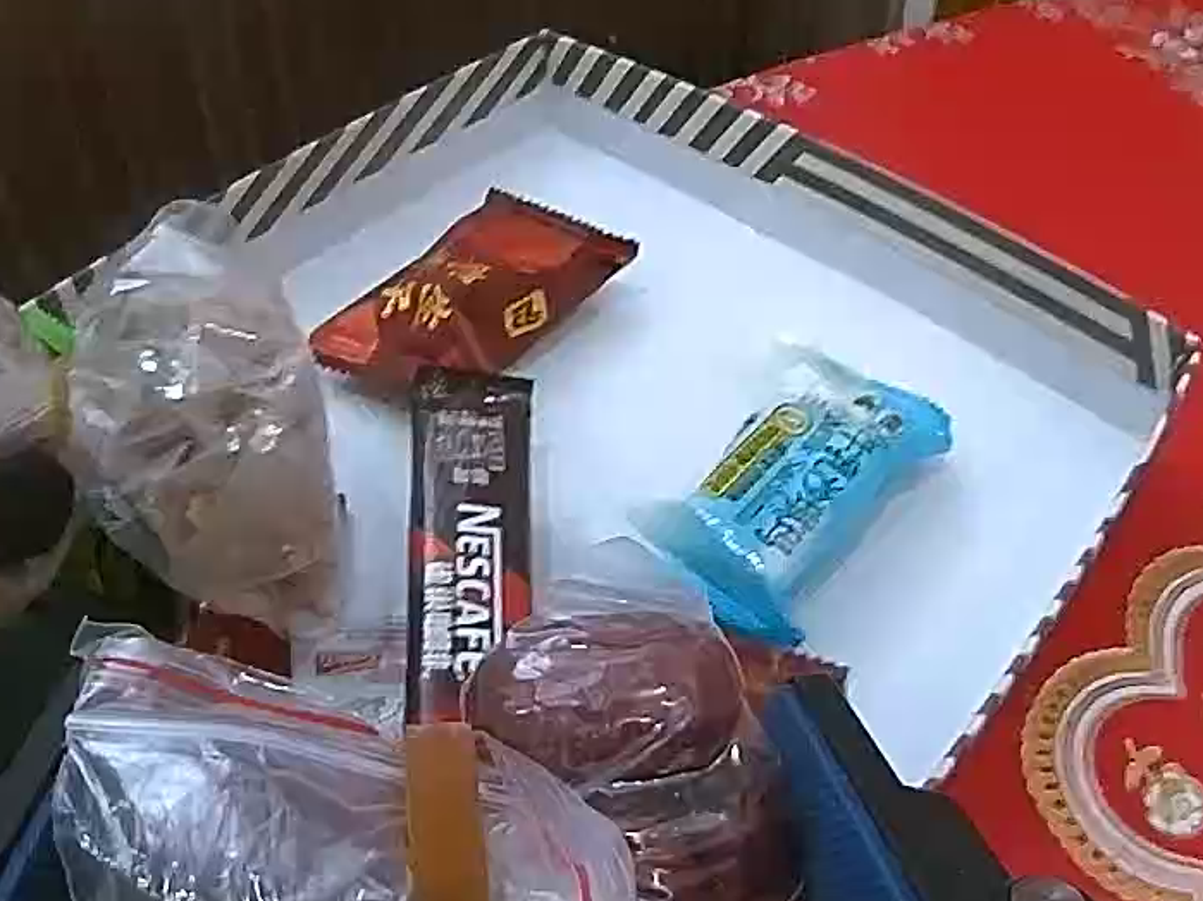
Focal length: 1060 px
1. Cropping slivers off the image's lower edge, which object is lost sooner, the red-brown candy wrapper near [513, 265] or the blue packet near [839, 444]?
The blue packet.
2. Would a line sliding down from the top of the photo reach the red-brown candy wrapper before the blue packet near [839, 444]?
Yes.
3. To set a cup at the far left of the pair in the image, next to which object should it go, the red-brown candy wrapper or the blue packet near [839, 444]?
The red-brown candy wrapper.
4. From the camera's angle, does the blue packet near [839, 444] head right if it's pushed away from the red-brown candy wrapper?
Yes.
